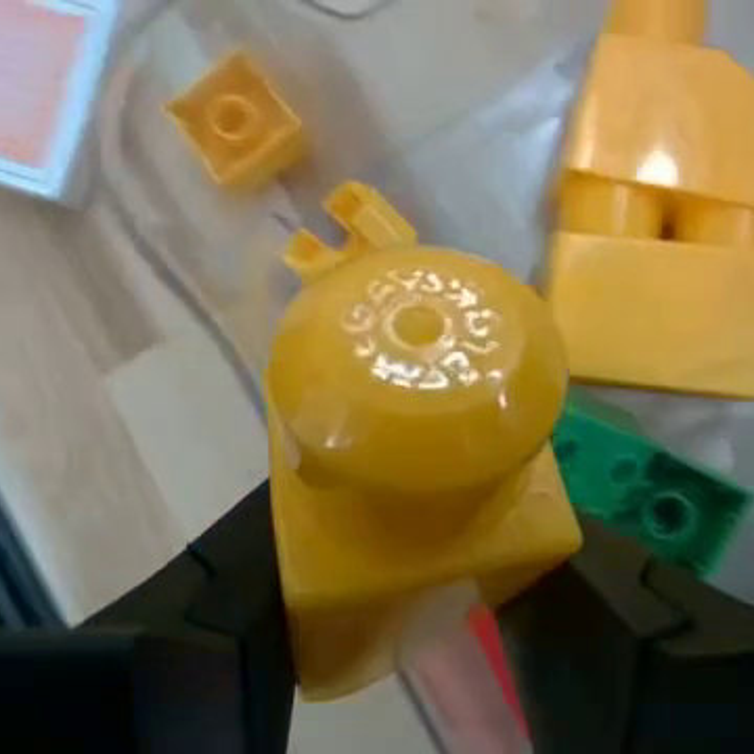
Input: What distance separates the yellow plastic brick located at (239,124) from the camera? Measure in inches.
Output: 8.2 inches
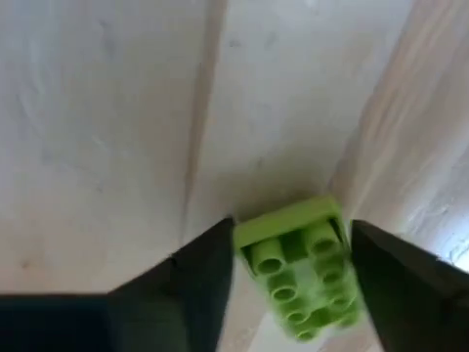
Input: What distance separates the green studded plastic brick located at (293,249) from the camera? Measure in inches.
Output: 3.7 inches
